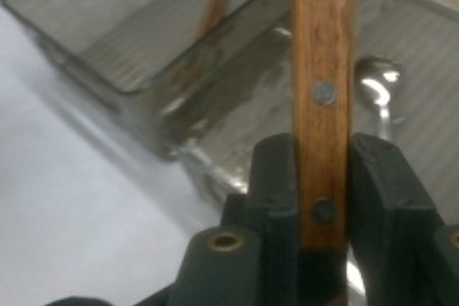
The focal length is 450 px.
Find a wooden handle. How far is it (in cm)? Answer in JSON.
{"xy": [329, 70], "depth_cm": 8.6}
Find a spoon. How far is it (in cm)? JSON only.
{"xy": [378, 70], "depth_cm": 33.7}
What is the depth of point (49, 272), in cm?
27.2
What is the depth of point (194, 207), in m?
0.29
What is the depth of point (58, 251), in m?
0.28
